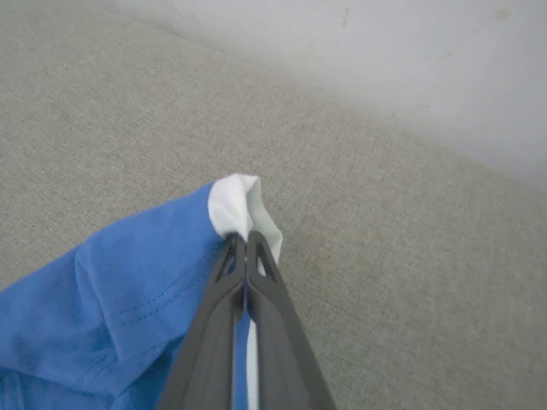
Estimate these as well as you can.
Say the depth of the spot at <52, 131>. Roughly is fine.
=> 206 mm
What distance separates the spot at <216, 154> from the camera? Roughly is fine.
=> 212 mm
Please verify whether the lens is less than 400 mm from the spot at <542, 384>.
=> Yes
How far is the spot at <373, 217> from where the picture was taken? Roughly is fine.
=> 203 mm
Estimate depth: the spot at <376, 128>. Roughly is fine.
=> 247 mm
